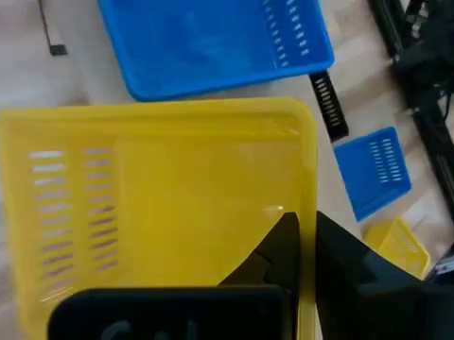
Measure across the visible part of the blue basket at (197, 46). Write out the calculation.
Real span ≈ 15.6 cm
Opposite edges: (114, 50), (332, 50)
Span in pixels = 332 - 114 = 218 px
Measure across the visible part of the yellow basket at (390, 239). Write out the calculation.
Real span ≈ 11.4 cm
Opposite edges: (373, 225), (428, 262)
Span in pixels = √((428 - 373)² + (262 - 225)²) = 66 px
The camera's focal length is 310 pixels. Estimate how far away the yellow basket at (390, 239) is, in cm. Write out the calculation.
Depth = focal length × real span / span in pixels = 310 × 11.4 / 66 = 53.5 cm
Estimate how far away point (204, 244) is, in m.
0.161
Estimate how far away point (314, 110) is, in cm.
32.4
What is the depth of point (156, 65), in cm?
25.2
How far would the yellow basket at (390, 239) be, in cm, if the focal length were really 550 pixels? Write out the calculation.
Depth = focal length × real span / span in pixels = 550 × 11.4 / 66 = 95.0 cm
